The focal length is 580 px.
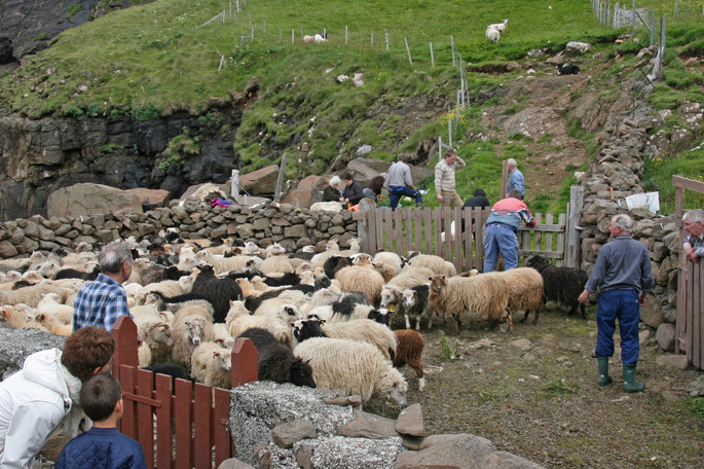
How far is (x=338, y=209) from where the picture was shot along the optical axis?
15992 millimetres

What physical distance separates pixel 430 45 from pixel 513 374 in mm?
24744

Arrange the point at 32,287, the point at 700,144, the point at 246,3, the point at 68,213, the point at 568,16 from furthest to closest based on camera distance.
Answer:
1. the point at 246,3
2. the point at 568,16
3. the point at 68,213
4. the point at 700,144
5. the point at 32,287

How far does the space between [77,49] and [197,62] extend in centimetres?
839

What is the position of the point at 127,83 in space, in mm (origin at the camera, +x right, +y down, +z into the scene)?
(-12657, -8500, 32941)

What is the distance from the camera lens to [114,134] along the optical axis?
31444 mm

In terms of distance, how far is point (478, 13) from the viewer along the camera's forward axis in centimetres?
3533

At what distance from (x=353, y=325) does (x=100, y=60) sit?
3283cm

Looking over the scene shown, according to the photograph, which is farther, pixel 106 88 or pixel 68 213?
pixel 106 88

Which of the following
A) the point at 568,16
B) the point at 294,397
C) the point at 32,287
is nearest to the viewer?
the point at 294,397

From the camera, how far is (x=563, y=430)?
530 cm

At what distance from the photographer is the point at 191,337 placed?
700cm

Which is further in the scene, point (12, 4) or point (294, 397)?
point (12, 4)

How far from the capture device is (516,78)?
885 inches

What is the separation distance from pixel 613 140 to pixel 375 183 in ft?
21.9

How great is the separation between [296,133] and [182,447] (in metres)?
23.2

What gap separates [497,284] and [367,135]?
15.0 metres

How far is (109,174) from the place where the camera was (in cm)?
3129

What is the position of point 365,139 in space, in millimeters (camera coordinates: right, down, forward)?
(521, -3723, 22934)

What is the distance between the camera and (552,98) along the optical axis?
20270mm

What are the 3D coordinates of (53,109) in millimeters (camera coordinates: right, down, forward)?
(-15894, -6656, 31035)

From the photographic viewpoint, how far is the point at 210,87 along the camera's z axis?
3237 centimetres
